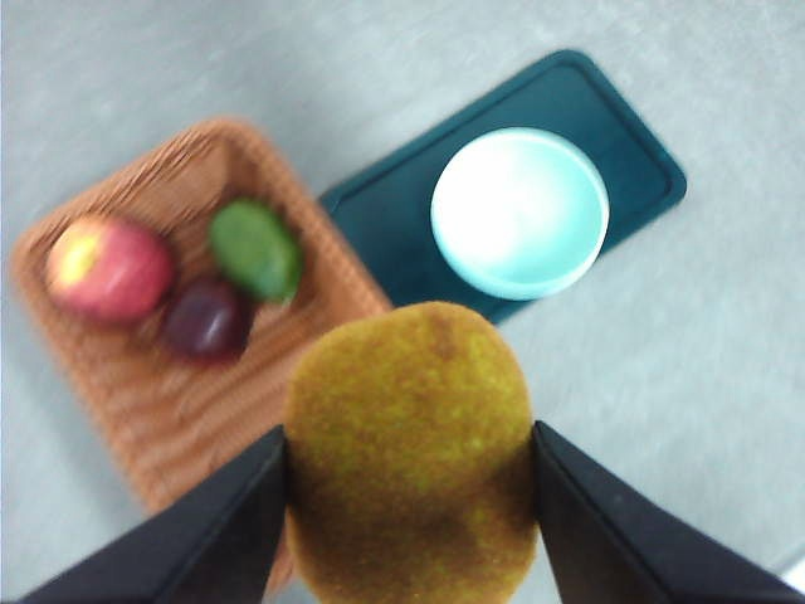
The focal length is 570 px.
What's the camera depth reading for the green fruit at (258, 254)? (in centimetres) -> 38.9 cm.
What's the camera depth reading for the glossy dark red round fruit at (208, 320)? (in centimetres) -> 37.5 cm.
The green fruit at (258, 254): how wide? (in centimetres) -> 5.3 cm.
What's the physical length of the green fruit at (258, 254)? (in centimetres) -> 7.7 cm.
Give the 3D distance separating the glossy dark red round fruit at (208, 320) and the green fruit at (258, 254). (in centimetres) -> 5.5 cm.
